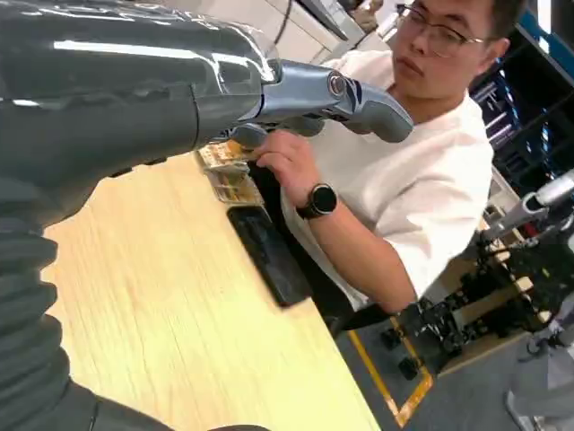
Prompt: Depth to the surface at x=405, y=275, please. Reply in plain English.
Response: About 1.8 ft.

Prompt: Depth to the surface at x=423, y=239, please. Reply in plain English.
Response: About 1.8 ft.

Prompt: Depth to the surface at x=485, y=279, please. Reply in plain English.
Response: About 5.8 ft.

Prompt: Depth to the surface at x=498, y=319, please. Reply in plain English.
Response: About 5.7 ft.

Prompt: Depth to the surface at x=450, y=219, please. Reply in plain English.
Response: About 1.9 ft.

